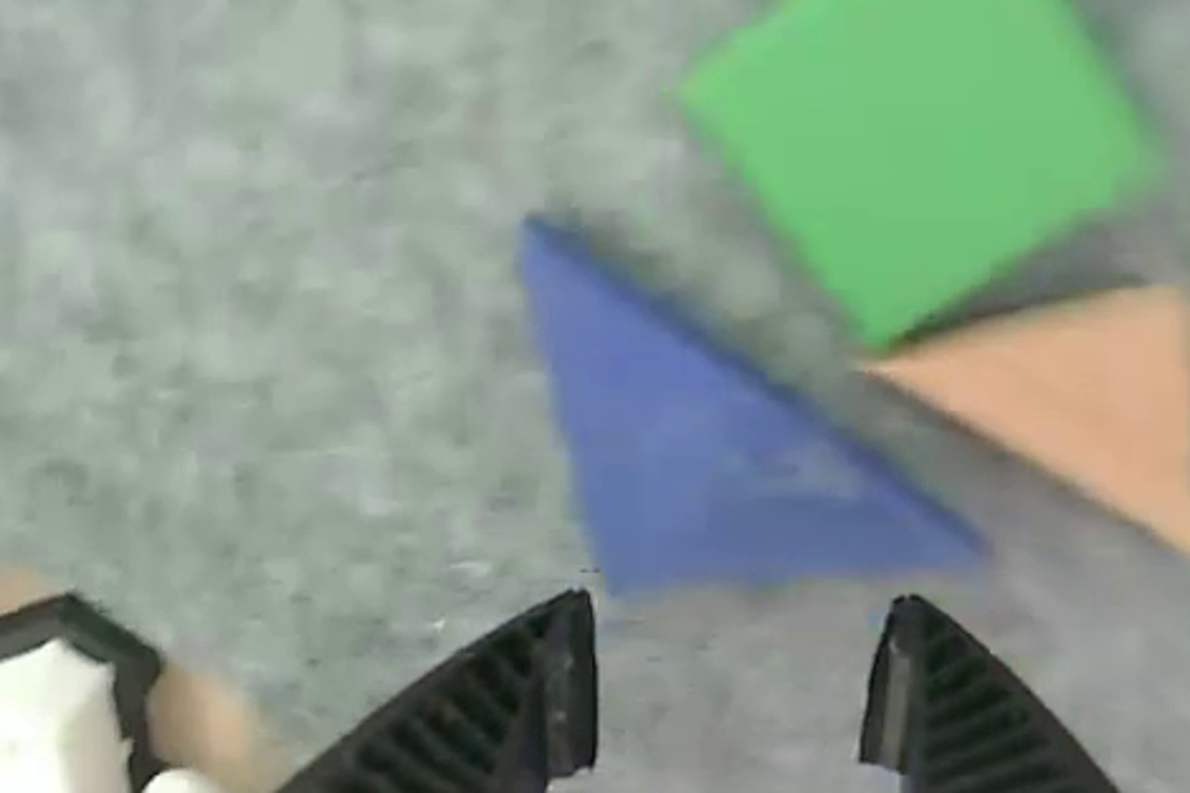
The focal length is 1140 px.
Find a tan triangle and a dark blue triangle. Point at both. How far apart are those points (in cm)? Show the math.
Tan triangle: at (1084, 404), depth ≈ 13.3 cm
Dark blue triangle: at (705, 454), depth ≈ 14.2 cm
Offset in the image plane ≈ 4.4 cm
Depth offset = 14.2 - 13.3 = 0.9 cm
Total distance = √(offset in the image plane² + depth offset²) = √(4.4² + 0.9²) = 4.5 cm
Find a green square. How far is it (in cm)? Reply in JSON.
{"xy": [920, 97], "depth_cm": 11.8}
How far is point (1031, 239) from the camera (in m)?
0.123
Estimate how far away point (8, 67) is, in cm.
13.1
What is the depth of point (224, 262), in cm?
14.0
